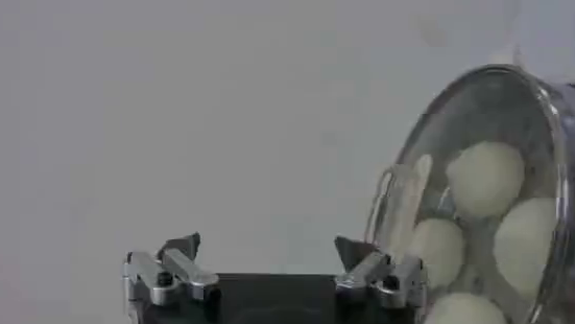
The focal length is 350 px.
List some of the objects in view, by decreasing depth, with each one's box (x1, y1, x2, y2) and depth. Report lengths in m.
white steamed bun: [409, 218, 464, 287]; 0.377 m
white steamed bun: [446, 141, 525, 218]; 0.336 m
white steamed bun: [494, 198, 556, 296]; 0.251 m

